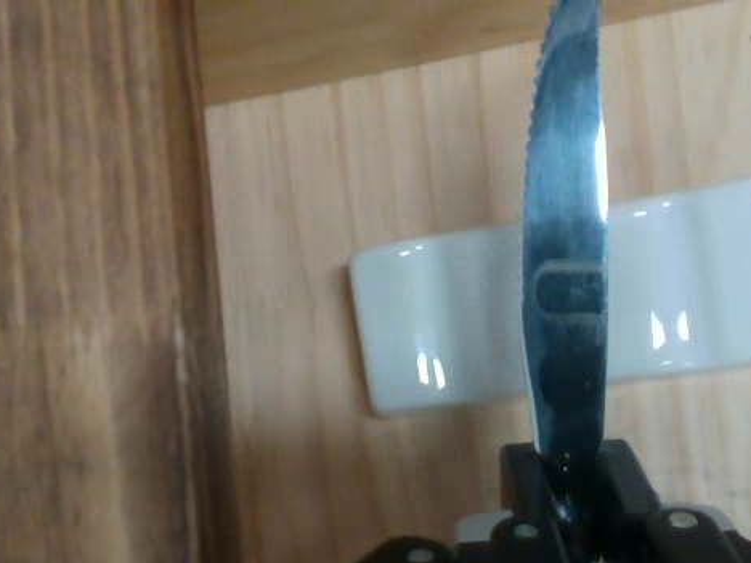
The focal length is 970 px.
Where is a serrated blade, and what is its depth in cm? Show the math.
Position in the image: (568, 241)
Edges: (523, 238), (605, 238)
Size in the image = 605 - 523 = 82 px
Actual size ≈ 1.4 cm
Distance from the camera = focal length × actual size / size in the image = 970 × 1.4 / 82 = 16.6 cm
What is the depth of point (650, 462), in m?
0.242
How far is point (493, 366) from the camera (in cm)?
24.0
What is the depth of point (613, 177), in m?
0.250
